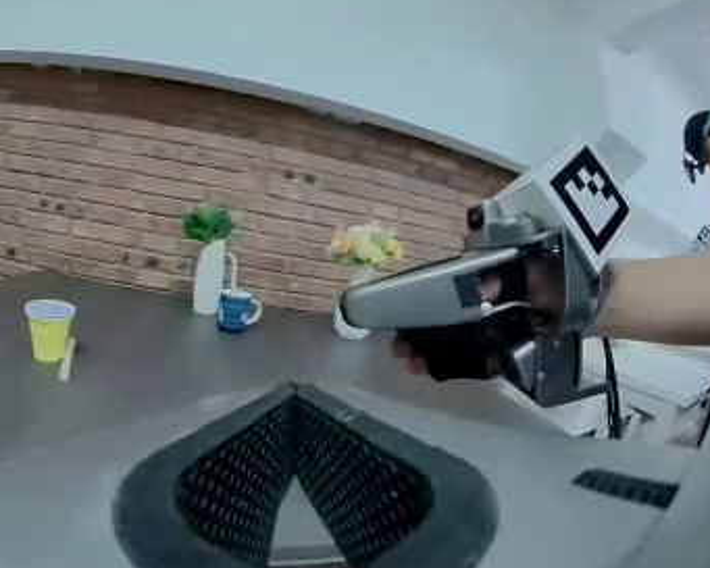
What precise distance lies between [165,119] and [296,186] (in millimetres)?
491

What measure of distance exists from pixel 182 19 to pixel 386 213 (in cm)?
93.8

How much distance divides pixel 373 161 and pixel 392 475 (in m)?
1.111

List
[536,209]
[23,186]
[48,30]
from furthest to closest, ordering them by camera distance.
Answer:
1. [23,186]
2. [48,30]
3. [536,209]

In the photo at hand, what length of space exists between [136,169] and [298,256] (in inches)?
24.00

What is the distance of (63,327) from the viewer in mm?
362

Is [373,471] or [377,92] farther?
[377,92]

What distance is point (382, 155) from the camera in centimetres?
108.2

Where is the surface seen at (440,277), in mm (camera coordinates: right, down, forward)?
(47, -3, 174)

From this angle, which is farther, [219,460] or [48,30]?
[48,30]

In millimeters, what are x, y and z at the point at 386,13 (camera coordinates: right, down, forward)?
(145, -911, 851)

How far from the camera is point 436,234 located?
121.7 centimetres

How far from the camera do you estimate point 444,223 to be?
4.018 feet

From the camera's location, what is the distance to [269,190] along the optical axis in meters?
0.961

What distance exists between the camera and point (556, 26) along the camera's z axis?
114.3 cm

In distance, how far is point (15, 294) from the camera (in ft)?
1.592

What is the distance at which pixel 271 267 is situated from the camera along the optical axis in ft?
3.305

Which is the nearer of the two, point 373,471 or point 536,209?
point 373,471

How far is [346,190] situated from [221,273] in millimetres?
516

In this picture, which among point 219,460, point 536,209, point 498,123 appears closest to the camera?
point 219,460

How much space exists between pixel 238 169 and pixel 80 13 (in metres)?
0.747

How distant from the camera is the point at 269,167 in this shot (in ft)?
3.108

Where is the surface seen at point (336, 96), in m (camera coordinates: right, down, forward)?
(-0.042, -0.566, 0.850)
